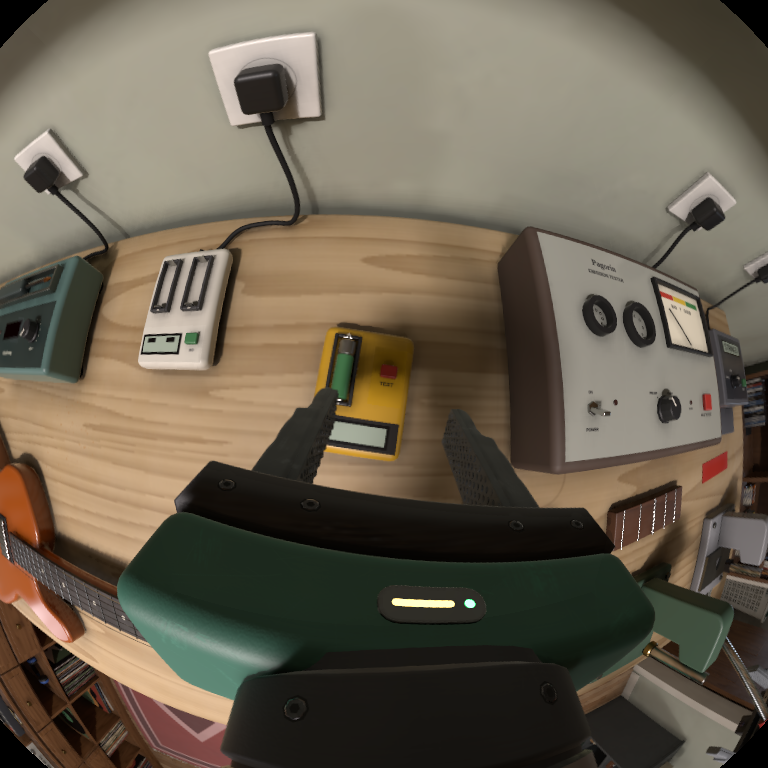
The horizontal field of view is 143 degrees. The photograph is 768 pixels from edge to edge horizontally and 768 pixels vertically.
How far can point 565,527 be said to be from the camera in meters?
0.066

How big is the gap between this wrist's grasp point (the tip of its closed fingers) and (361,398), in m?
0.074

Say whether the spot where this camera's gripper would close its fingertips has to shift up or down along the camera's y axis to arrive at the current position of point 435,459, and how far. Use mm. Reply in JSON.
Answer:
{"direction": "down", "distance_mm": 49}

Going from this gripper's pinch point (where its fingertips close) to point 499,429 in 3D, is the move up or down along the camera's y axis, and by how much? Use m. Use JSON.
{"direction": "down", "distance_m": 0.024}

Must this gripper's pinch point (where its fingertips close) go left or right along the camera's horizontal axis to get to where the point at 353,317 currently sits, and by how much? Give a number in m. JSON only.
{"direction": "left", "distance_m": 0.034}

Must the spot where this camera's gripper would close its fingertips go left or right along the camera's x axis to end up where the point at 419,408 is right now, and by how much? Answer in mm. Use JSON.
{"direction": "right", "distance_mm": 28}

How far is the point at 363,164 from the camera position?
257 millimetres

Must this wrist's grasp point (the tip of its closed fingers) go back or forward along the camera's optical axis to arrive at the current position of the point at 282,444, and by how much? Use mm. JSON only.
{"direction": "back", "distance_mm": 77}

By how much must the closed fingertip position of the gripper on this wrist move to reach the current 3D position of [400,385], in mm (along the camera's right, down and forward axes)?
(9, -19, 74)

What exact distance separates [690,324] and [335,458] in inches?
17.54

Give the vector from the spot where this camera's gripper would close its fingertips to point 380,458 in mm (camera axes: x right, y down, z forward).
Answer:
(-8, 41, 65)

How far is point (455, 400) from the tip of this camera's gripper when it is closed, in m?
0.119

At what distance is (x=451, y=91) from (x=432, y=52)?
4.1 cm

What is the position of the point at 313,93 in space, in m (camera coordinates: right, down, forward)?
(-0.056, -0.231, 0.163)

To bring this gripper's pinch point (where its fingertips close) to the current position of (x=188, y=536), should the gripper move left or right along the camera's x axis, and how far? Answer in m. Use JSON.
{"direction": "left", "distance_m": 0.041}

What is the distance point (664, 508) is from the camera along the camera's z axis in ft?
0.869

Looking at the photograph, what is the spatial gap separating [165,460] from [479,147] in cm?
43.8

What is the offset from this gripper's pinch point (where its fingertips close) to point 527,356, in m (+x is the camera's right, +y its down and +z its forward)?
(0.119, -0.044, 0.061)

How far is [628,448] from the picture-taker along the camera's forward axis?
0.666 feet

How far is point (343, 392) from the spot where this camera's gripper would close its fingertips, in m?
0.069
